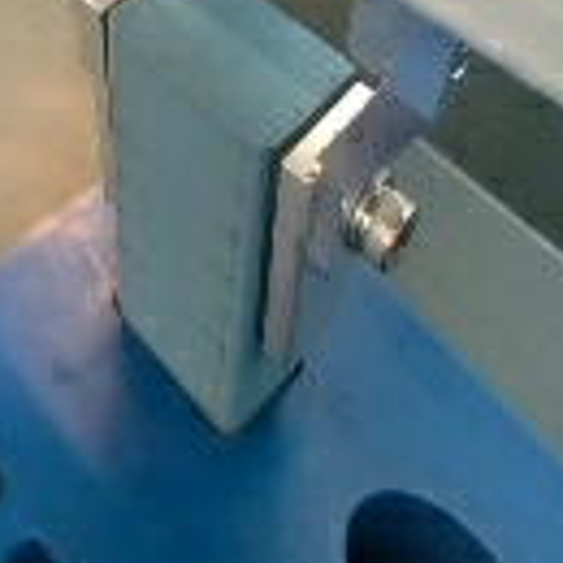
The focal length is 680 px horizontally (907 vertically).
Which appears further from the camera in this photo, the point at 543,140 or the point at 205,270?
the point at 543,140

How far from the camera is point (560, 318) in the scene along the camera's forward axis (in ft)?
0.883

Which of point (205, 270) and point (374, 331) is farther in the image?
point (374, 331)

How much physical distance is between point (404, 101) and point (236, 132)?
0.025 m

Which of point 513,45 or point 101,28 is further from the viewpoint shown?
point 101,28

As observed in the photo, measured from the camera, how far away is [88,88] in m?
0.289

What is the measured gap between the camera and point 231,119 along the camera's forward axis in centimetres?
11.0

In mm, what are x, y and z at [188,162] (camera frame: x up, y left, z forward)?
(15, 16, 119)

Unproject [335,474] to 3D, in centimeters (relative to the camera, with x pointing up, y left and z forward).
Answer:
(-3.3, -1.2, 15.5)

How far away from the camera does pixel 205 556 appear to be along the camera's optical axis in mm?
138

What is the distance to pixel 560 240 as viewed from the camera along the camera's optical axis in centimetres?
28.8

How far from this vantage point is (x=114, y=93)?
4.94 inches

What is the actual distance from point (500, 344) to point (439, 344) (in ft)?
0.279

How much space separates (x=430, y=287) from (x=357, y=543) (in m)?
0.120

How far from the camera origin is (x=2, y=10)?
0.307m

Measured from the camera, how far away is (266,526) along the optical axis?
0.145 m

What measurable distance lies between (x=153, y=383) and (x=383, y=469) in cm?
5.6

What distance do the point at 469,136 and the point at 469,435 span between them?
0.153 meters

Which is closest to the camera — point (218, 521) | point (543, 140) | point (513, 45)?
point (513, 45)

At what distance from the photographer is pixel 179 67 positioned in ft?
0.378

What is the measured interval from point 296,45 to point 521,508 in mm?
95

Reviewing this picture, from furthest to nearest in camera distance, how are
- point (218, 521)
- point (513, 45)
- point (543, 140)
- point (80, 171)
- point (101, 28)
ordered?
point (543, 140) > point (80, 171) > point (218, 521) > point (101, 28) > point (513, 45)

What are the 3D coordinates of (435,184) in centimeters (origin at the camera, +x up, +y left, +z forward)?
(2.9, -6.2, 29.7)
